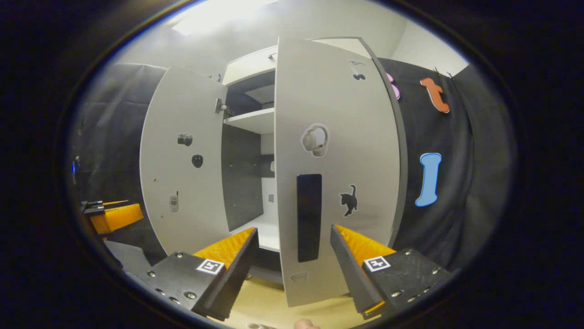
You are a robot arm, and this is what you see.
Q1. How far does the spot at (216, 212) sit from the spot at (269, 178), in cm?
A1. 33.7 cm

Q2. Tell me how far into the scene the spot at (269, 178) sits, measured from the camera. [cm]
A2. 71.2 cm

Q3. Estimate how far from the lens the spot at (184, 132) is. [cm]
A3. 31.1 cm

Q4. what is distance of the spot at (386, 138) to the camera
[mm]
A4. 246 mm

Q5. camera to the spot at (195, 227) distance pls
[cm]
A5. 33.5 cm

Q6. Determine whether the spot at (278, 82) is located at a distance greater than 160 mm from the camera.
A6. yes

